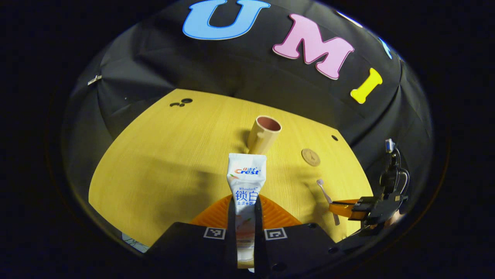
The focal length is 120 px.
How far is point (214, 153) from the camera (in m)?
0.328
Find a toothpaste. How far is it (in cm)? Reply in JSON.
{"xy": [246, 171], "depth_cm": 14.3}
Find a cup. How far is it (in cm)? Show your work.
Pixel: (263, 122)
Endpoints: (250, 131), (273, 141)
Size in the image = sqrt((273 - 250)^2 + (141 - 131)^2) = 25 px
Real size: about 6.9 cm
Depth = focal length * real size / size in the image = 120 * 6.9 / 25 = 33.1 cm
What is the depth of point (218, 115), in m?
0.457
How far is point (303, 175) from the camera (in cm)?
35.0
